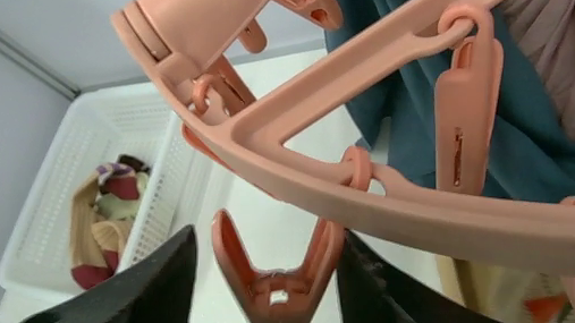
(1) How far am I from the teal-blue cloth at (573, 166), measured at the fingertips?
Solution: 14.5 inches.
(2) how much further does the gripper need to advance to be level with the dusty-pink garment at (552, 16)
Solution: Still 8.7 inches.
(3) is the gripper right of the dusty-pink garment
Solution: No
